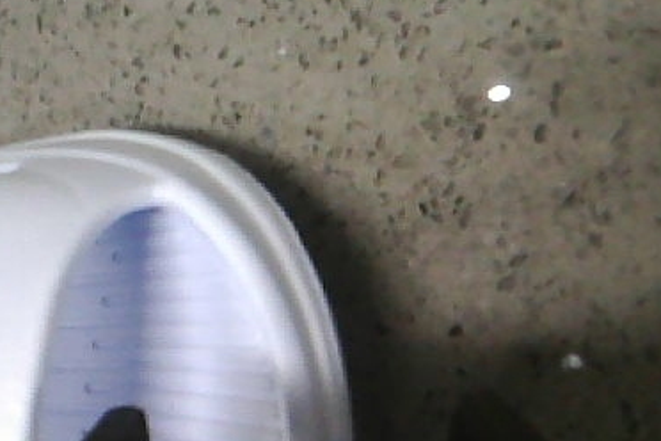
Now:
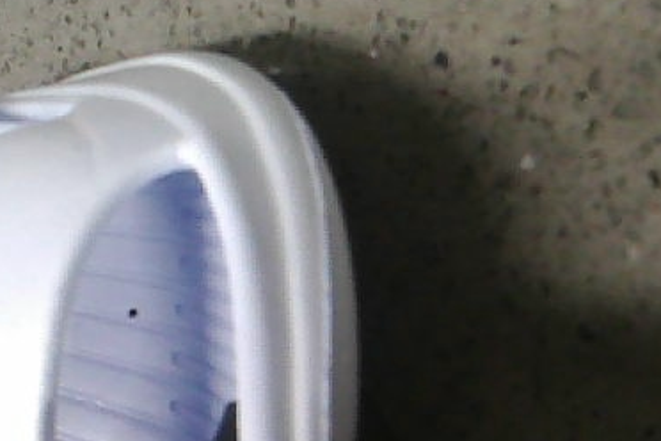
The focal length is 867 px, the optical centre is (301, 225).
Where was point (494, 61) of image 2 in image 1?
[308, 132]
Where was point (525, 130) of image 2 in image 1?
[332, 181]
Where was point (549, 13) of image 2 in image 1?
[346, 97]
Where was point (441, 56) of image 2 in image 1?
[267, 130]
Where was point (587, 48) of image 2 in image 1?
[373, 121]
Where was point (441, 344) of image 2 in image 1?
hidden
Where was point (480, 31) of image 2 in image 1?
[296, 110]
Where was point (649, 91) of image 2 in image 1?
[417, 148]
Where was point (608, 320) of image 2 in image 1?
[397, 314]
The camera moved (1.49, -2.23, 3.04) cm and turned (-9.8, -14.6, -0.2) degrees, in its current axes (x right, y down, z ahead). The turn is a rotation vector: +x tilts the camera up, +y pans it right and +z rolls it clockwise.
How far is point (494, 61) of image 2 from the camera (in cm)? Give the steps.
Match in image 1: (308, 132)
Lens distortion: small
Corrected for the turn = (308, 132) rotated by (9.8, 14.6, 0.2) degrees = (540, -29)
Disparity in y = -29 − 61 = -90 px
Pixels from centre = -29 − 225 = -254 px
Depth = (focal length × move down − pixels from centre × move ahead) ÷ disparity = (867 × (-2.23) − (-254) × 3.04) ÷ (-90) = (-1933.41 − (-772.16)) ÷ (-90) = -1161.25 ÷ (-90) = 12.9 cm
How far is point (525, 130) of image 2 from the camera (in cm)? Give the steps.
Match in image 1: (332, 181)
Lens distortion: small
Corrected for the turn = (332, 181) rotated by (9.8, 14.6, 0.2) degrees = (565, 24)
Disparity in y = 24 − 130 = -106 px
Pixels from centre = 24 − 225 = -201 px
Depth = (focal length × move down − pixels from centre × move ahead) ÷ disparity = (867 × (-2.23) − (-201) × 3.04) ÷ (-106) = (-1933.41 − (-611.04)) ÷ (-106) = -1322.37 ÷ (-106) = 12.5 cm
